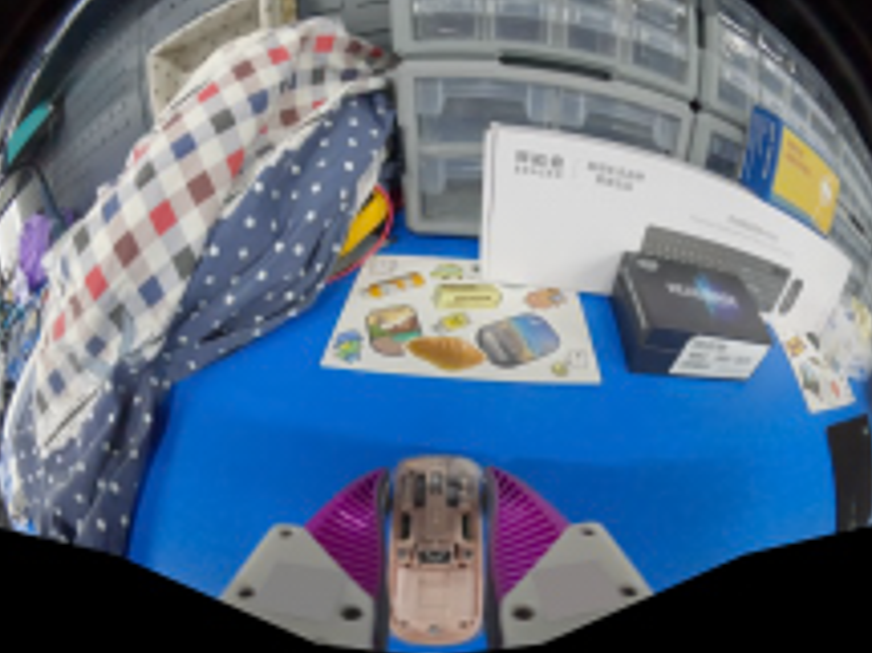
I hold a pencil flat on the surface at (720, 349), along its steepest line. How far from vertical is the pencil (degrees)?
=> 1°
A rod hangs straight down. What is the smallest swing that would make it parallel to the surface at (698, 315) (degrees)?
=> 87°
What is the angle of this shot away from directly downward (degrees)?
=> 46°
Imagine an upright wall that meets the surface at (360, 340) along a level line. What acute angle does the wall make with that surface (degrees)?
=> 89°
